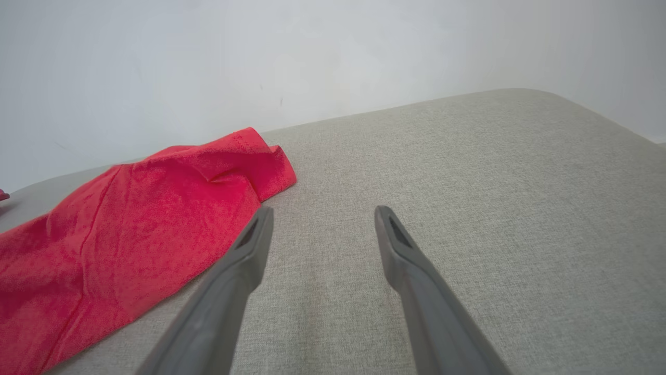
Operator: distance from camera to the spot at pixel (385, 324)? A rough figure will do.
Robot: ~14 centimeters.
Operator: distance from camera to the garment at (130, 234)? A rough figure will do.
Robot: ~17 centimeters.
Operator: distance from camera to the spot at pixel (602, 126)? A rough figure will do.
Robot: ~26 centimeters.
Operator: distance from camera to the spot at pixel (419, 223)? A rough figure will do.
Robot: ~19 centimeters.
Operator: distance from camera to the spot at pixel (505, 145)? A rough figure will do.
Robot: ~25 centimeters.
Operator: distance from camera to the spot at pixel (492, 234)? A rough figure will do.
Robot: ~18 centimeters.
